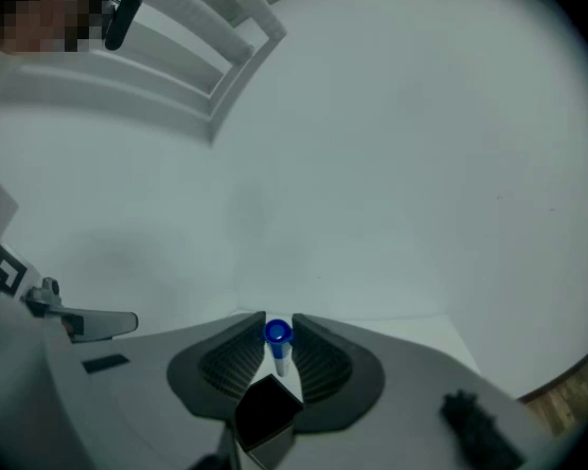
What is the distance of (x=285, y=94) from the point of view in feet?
1.59

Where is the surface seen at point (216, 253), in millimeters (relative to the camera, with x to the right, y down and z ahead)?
(-336, 82, 647)

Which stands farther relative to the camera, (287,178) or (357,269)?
(287,178)

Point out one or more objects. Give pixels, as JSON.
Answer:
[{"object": "holder", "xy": [265, 417]}]

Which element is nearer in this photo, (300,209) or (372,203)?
(372,203)

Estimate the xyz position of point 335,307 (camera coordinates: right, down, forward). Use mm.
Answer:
(140, 242, 506)

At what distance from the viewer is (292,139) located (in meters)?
0.50

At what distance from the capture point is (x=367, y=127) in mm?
401

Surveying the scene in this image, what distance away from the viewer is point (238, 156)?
602 mm

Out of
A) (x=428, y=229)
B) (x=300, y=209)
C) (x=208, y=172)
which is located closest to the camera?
(x=428, y=229)

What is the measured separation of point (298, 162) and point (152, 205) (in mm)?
521

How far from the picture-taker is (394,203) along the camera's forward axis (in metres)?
0.40

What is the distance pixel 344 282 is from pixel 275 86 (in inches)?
30.34

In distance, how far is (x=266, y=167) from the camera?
55.5cm

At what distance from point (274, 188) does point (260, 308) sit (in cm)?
49.7

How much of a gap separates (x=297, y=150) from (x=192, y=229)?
48.9 centimetres

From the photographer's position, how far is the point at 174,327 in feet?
1.40

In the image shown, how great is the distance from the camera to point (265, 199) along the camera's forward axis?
573 mm
